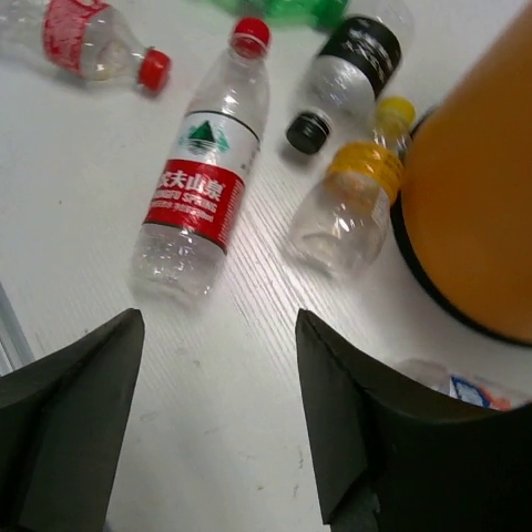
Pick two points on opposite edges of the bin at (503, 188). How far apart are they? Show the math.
Real size: about 20.3 cm
Edge pixels: (495, 41), (495, 335)
Size in the image = 335 - 41 = 294 px
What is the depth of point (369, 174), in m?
0.31
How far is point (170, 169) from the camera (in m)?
0.30
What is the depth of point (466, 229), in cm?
27.4
